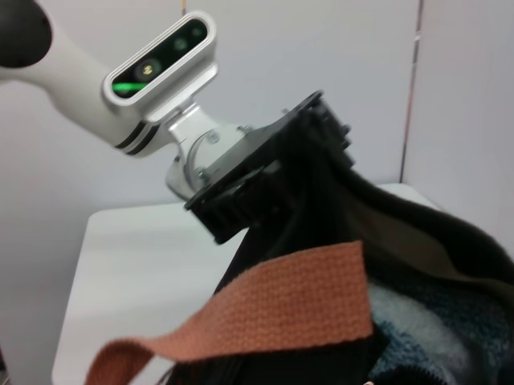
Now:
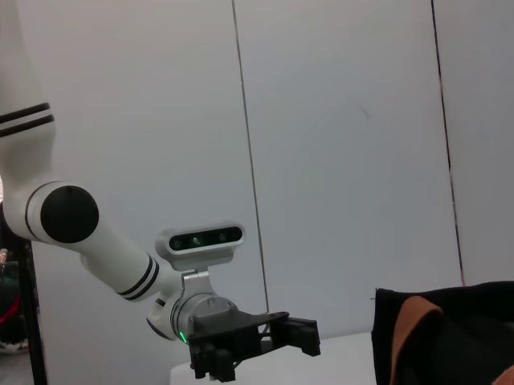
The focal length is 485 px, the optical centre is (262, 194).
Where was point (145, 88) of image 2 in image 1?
out of view
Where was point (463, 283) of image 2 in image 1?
[403, 149]
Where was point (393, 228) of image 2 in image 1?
[341, 86]
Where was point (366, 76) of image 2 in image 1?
out of view
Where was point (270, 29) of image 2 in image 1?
out of view
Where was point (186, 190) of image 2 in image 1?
[101, 22]
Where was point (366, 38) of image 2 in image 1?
out of view
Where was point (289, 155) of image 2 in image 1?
out of view
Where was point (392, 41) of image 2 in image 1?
out of view
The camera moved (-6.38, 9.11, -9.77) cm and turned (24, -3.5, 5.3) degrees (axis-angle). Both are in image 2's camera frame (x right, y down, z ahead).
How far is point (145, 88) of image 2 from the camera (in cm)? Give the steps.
Match in image 1: out of view, so can't triangulate
Estimated depth ≈ 85.6 cm
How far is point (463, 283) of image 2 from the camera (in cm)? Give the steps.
Match in image 1: (403, 149)
Lens distortion: small
With the camera's turn undone = (403, 149) rotated by (-24, 3.5, -5.3) degrees = (448, 343)
Disparity in y = 343 − 283 = 60 px
Pixels from centre = 343 − 194 = 149 px
Depth = (focal length × move down − pixels from centre × move ahead) ÷ disparity = (485 × 9.11 − 149 × (-9.77)) ÷ 60 = (4418.35 − (-1455.73)) ÷ 60 = 5874.08 ÷ 60 = 97.9 cm
